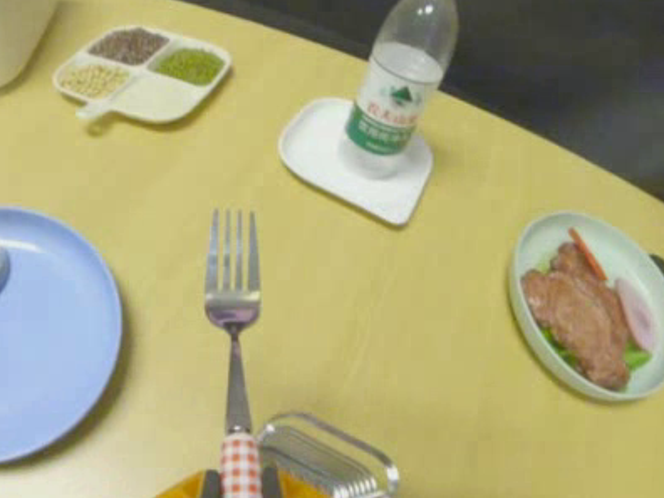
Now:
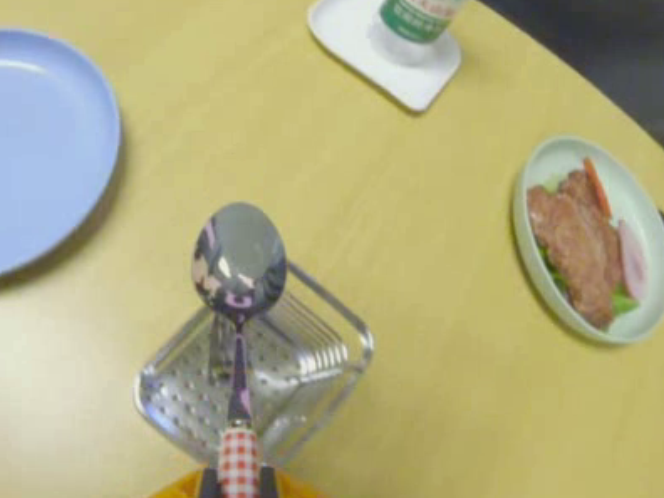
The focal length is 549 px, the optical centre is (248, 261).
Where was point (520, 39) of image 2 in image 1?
[486, 121]
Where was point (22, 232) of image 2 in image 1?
[44, 410]
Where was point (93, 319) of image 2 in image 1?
[129, 480]
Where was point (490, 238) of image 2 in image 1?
[494, 332]
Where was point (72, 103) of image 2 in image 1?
[67, 277]
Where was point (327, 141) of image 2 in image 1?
[319, 272]
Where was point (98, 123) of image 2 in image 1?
[96, 296]
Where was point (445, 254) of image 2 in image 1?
[454, 360]
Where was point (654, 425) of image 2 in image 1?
out of view
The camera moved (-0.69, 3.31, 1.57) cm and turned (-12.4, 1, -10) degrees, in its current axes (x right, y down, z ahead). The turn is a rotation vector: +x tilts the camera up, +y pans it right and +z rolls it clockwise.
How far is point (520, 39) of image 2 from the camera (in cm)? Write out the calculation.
In image 1: (486, 121)
Lens distortion: too large to triangulate
Depth ≈ 52.9 cm
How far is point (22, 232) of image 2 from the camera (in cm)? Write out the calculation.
In image 1: (44, 410)
Lens distortion: too large to triangulate
Depth ≈ 33.3 cm
